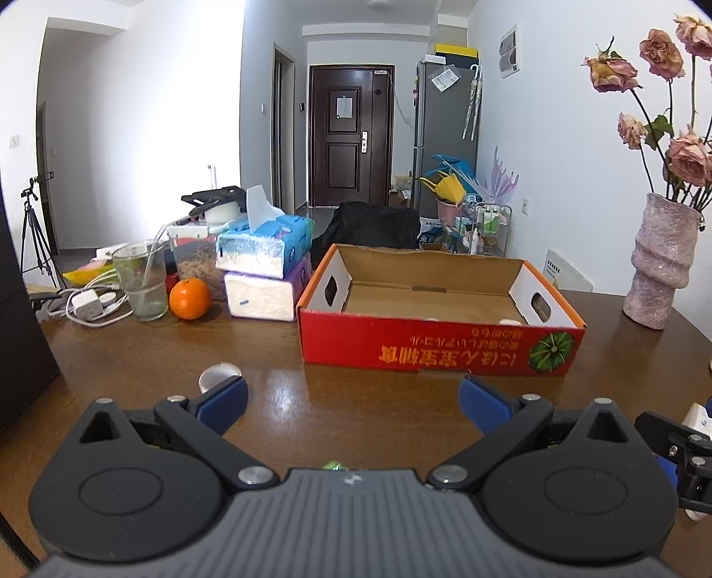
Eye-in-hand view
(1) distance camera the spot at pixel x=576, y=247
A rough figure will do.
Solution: 113 cm.
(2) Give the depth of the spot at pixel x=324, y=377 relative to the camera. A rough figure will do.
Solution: That's 35 cm.
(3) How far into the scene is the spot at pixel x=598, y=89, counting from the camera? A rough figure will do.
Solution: 27 cm or so.
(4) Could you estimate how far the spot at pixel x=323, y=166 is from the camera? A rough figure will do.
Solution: That's 444 cm.
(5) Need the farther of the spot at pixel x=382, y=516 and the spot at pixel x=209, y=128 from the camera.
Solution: It would be the spot at pixel x=209, y=128.
